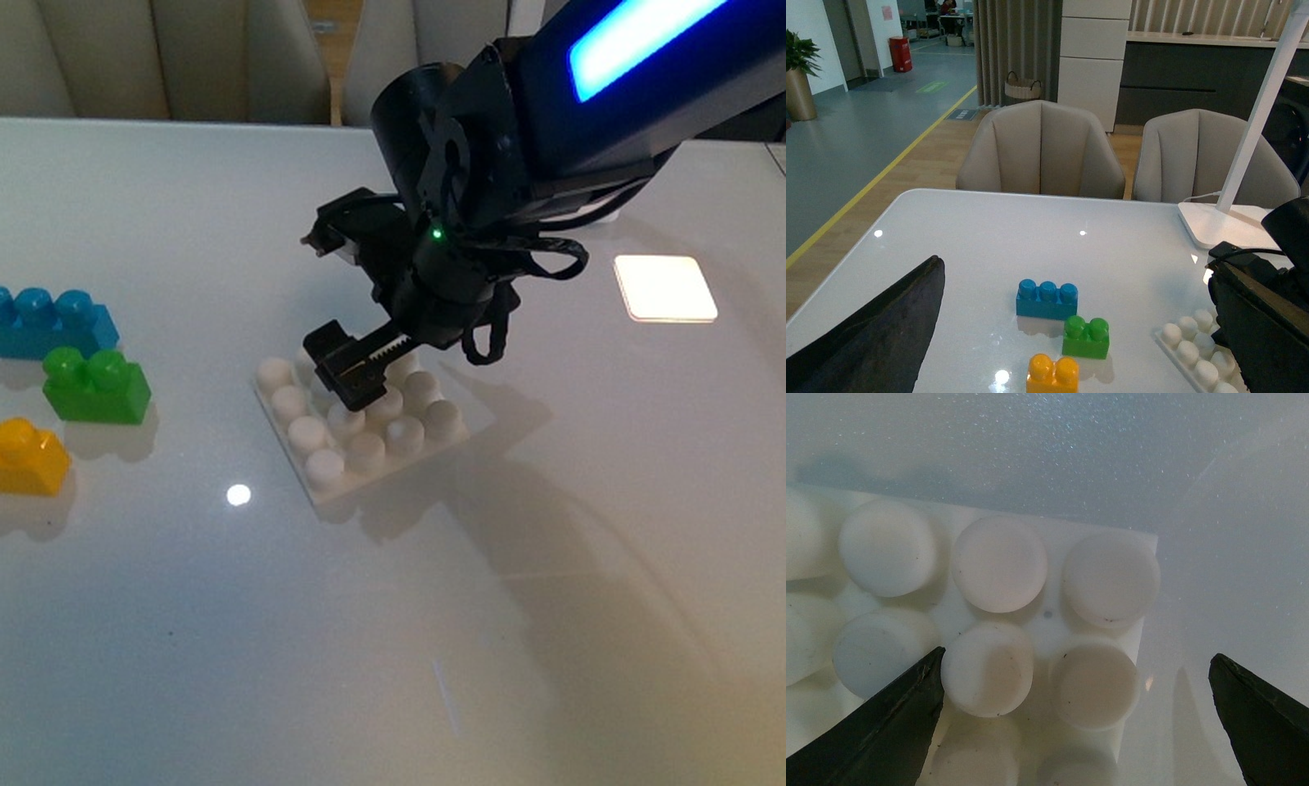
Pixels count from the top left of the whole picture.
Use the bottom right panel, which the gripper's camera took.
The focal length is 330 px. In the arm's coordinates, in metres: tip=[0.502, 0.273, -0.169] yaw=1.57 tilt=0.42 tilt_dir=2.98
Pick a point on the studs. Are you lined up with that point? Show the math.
Studs: pixel (999, 565)
Spot straight below the gripper: (1073, 666)
Offset right in the picture ≈ -0.022 m
Offset up in the picture ≈ 0.030 m
Picture right, in the arm's axes = (cos(yaw), sin(yaw)) = (cos(1.57), sin(1.57)) = (0.001, 1.000)
Picture up, in the arm's axes = (-sin(yaw), cos(yaw)) = (-1.000, 0.001)
Move = offset right × picture right + offset up × picture up = -0.022 × (0.001, 1.000) + 0.030 × (-1.000, 0.001) = (-0.030, -0.022) m
Target = tip + move = (0.502, 0.273) + (-0.030, -0.022) = (0.472, 0.251) m
Length of the move = √((-0.030)² + (-0.022)²) = 0.037 m
Lined up (within 0.02 m)? 0.037 ≥ 0.02, so no
